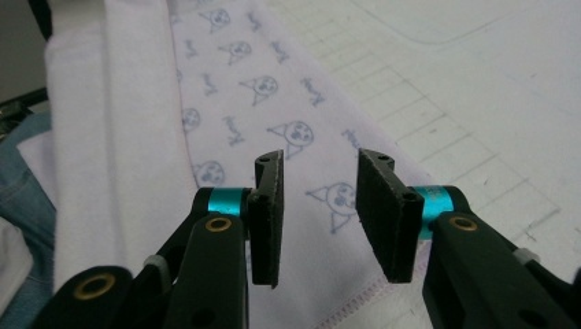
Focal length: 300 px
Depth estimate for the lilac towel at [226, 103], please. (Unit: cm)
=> 22 centimeters
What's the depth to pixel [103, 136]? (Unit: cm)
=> 22 centimeters
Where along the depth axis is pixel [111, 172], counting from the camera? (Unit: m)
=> 0.20 meters
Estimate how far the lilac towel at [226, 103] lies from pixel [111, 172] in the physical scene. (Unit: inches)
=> 4 inches
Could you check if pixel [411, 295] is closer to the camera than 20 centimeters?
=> Yes
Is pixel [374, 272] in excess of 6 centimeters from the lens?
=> Yes
